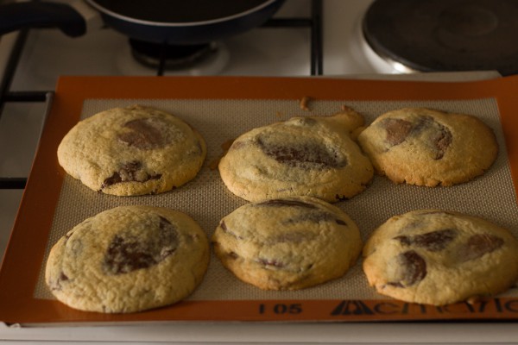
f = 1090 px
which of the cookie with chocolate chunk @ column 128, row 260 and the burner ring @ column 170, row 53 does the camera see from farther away The burner ring
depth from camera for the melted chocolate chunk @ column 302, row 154 ~77.0 centimeters
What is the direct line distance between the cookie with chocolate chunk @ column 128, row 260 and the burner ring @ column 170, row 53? ~27.3 centimeters
